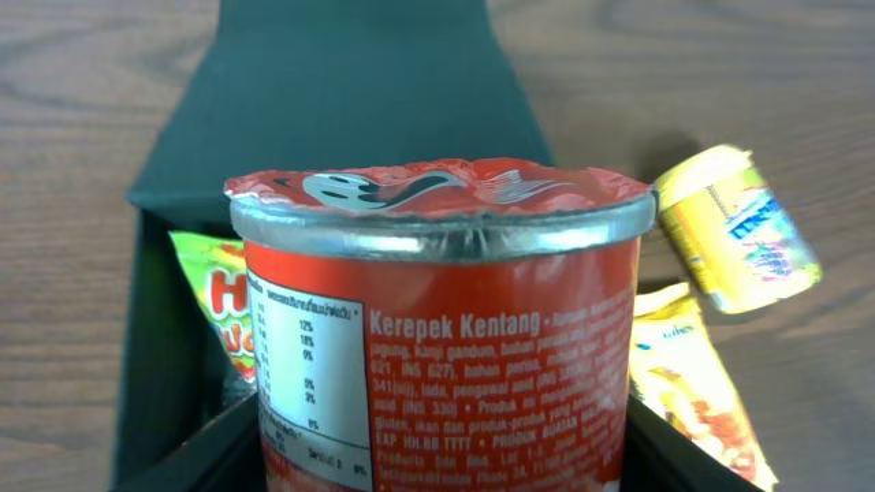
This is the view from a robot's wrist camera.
How far from the camera would you say the yellow canister is? Report lengths in millimetres.
It's roughly 239 millimeters from the lens.
Please report the distance between the lens and the container at pixel (445, 268). Report lengths in millimetres.
I'd estimate 52 millimeters.
Please estimate the real-world length of the yellow canister, taking its longest visible dimension. Report lengths in millimetres.
It measures roughly 91 millimeters.
